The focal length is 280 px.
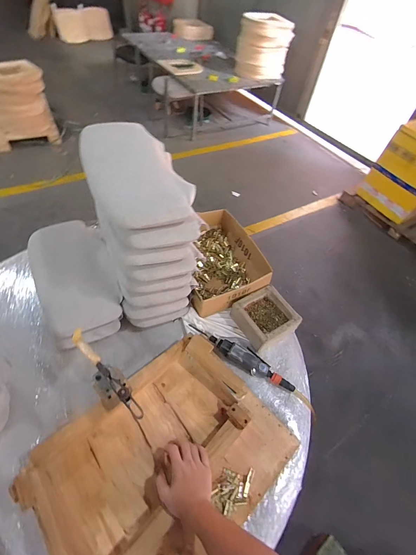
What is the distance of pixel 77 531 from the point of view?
603mm

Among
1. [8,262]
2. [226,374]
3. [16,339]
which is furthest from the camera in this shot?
[8,262]

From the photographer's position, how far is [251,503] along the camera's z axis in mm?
647

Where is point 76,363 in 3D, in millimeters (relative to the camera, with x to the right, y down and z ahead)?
(-389, 253, 836)

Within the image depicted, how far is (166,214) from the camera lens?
2.121ft

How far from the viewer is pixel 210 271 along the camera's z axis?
3.568ft

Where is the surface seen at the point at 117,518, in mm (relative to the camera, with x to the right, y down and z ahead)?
(-198, 529, 619)

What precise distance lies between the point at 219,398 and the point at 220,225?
69.7 centimetres

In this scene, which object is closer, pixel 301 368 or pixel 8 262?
pixel 301 368

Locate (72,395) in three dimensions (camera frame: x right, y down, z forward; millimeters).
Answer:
(-388, 336, 806)

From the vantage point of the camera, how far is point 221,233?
1198 millimetres

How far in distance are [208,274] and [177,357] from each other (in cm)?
36.1

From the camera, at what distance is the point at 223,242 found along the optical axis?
3.844 ft

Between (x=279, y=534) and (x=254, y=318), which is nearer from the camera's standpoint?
(x=279, y=534)

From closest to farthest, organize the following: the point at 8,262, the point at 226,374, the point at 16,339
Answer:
the point at 226,374, the point at 16,339, the point at 8,262

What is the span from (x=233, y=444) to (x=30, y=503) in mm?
445

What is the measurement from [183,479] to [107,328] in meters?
0.450

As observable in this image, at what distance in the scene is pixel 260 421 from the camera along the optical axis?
29.20 inches

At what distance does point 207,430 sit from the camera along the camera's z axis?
2.429 feet

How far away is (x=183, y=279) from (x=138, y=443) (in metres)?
0.437

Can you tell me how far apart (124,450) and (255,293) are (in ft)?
1.930

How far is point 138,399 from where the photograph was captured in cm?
74.4

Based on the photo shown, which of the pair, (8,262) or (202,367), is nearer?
(202,367)
